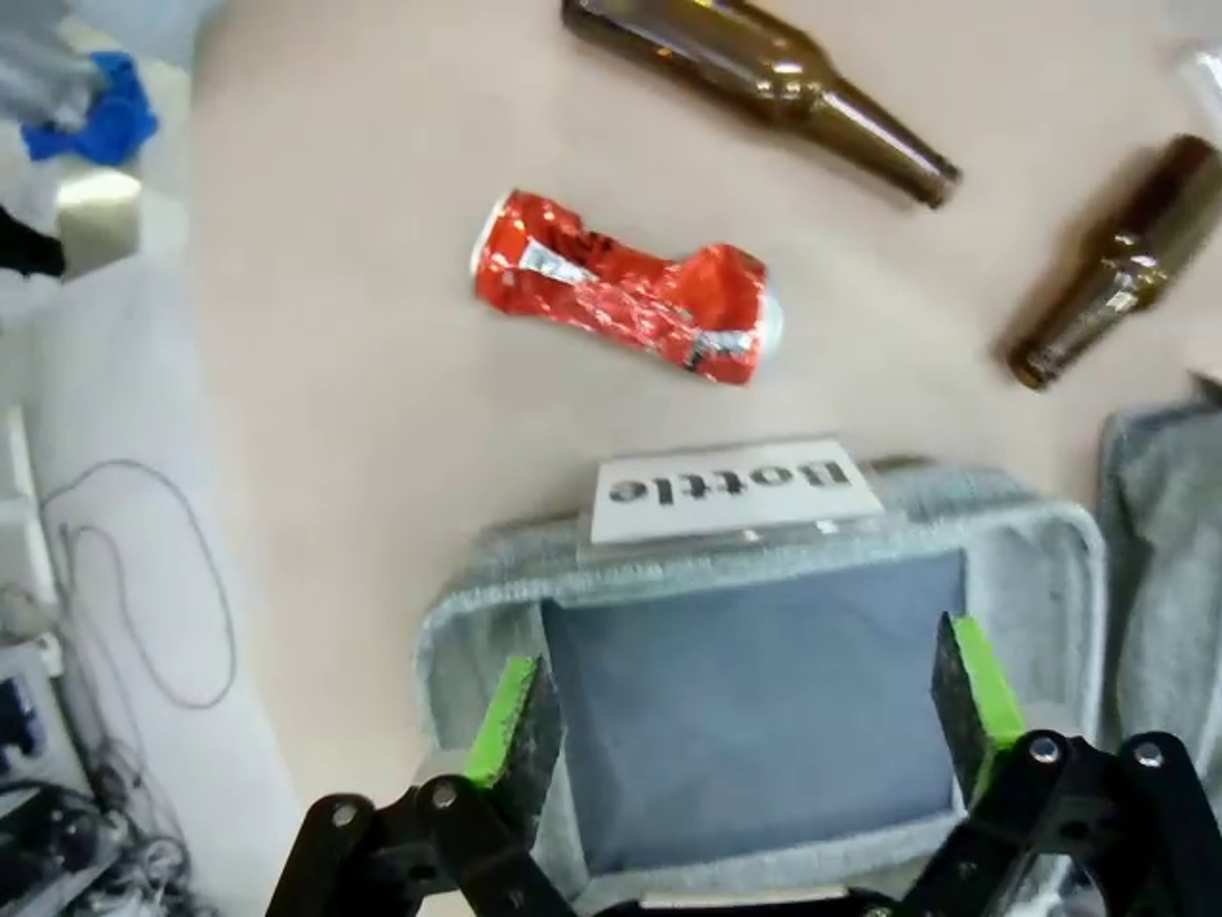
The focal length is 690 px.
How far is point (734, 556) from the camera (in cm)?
23.7
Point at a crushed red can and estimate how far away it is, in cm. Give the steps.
Location: (701, 310)
Endpoints: (482, 236), (780, 331)
Span in the image = √((780 - 482)² + (331 - 236)²) = 313 px
Actual span ≈ 12.6 cm
Depth = focal length · actual span / span in the image = 690 · 12.6 / 313 = 27.8 cm
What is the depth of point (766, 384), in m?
0.317
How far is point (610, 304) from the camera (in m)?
0.272
